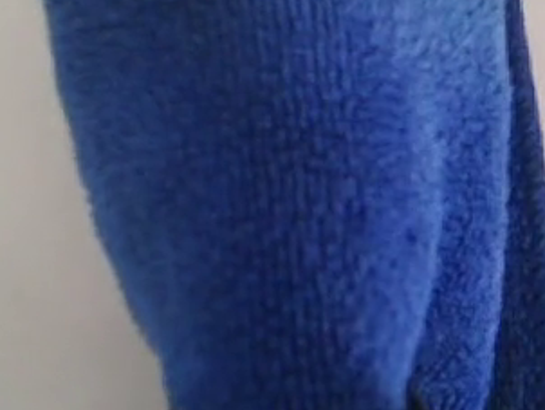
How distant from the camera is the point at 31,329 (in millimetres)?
140

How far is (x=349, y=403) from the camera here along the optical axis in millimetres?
88

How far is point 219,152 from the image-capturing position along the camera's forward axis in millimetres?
89

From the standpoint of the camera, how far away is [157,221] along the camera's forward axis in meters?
0.091

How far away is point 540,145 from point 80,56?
8.0cm

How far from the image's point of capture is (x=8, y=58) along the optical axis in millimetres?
147

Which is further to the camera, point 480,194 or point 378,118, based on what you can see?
point 480,194

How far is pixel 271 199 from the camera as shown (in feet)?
0.287

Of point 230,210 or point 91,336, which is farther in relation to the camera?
point 91,336

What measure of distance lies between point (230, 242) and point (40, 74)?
72 millimetres

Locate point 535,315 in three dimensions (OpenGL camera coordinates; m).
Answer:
(0.041, -0.017, -0.140)

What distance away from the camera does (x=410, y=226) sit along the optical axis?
0.306ft

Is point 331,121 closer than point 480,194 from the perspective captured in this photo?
Yes

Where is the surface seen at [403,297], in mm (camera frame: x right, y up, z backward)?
(14, -10, -91)

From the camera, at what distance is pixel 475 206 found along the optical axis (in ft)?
0.406

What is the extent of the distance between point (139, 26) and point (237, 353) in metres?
0.034

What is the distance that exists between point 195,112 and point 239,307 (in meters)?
0.020

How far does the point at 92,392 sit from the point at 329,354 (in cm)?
6.3

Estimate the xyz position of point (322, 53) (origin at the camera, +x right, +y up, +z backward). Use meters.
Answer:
(0.005, 0.015, -0.089)

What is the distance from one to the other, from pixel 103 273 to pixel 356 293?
0.064 meters

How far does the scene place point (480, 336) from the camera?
12.8 cm
